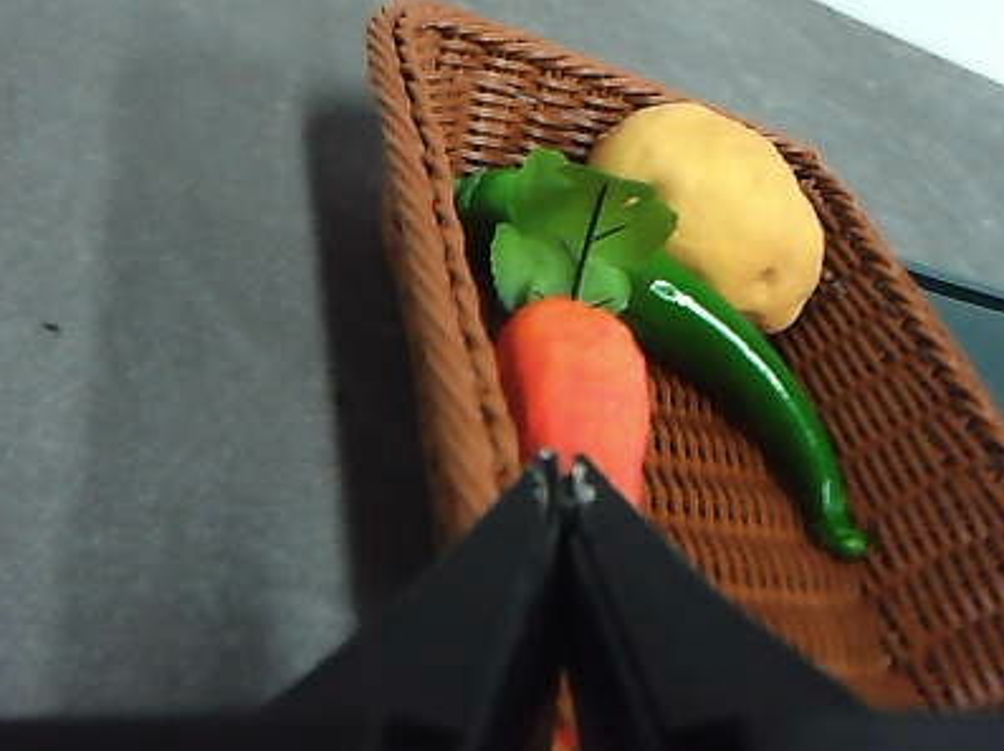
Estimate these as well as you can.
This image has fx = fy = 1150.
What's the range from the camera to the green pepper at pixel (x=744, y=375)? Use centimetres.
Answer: approx. 35.7 centimetres
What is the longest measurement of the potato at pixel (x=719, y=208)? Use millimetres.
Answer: approx. 85 millimetres
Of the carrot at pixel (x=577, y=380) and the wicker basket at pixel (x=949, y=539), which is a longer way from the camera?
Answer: the wicker basket
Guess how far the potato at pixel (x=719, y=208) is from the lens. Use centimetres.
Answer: approx. 36.8 centimetres
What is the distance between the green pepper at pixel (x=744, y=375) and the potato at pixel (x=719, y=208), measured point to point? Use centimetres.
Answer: approx. 5.4 centimetres
